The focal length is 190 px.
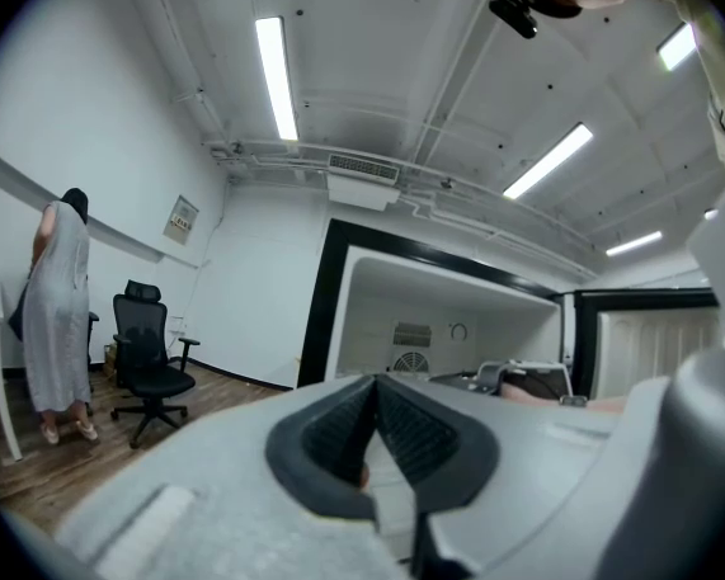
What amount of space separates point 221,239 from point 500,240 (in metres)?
4.563

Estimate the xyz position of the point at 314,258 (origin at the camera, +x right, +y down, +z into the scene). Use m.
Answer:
(-0.700, -0.459, 2.707)

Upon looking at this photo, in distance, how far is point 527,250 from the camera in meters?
2.803

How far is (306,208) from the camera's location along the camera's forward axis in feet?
9.131

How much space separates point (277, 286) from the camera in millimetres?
2594

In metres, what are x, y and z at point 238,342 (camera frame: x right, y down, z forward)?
(-1.766, 0.752, 2.418)

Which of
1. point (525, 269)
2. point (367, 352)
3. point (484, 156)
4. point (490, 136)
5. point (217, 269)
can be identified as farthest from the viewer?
point (525, 269)

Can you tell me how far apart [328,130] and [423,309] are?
274.4cm

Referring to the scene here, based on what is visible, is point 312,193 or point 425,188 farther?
point 312,193

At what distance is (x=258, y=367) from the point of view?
2.422m

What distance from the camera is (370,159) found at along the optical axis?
6.982ft

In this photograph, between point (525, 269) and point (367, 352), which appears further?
point (525, 269)

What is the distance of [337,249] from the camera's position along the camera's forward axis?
0.167 metres

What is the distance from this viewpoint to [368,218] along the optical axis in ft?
9.452

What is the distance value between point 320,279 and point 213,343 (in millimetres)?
3152

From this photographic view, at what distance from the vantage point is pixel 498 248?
3.086 meters

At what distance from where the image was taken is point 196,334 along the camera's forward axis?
2314 millimetres

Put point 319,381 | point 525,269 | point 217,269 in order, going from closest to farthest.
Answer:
point 319,381 → point 217,269 → point 525,269

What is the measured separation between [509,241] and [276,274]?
3.792 m

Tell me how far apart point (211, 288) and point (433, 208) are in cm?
343.3

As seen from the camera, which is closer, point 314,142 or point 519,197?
point 314,142

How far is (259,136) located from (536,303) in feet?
10.810

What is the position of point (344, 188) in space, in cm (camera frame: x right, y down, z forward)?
(-24.3, -136.9, 238.1)
